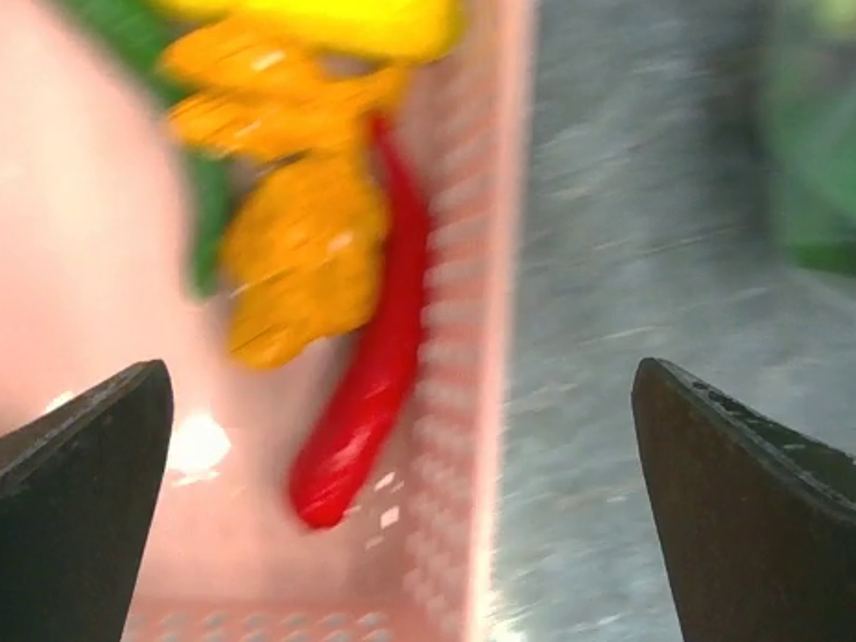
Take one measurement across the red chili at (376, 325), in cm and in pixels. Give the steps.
Physical size ≈ 13.8 cm
Edge pixels: (330, 526), (411, 175)
Size in pixels = sqrt((411 - 330)^2 + (526 - 175)^2) = 360 px
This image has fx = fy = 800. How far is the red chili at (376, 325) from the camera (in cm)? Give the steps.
Distance from the camera = focal length * physical size / size in pixels = 800 * 13.8 / 360 = 30.7 cm
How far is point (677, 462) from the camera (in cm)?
12.5
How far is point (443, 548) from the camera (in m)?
0.27
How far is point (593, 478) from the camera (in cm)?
35.0
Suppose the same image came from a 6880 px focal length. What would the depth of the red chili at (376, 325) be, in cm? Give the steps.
Distance from the camera = focal length * physical size / size in pixels = 6880 * 13.8 / 360 = 263.7 cm
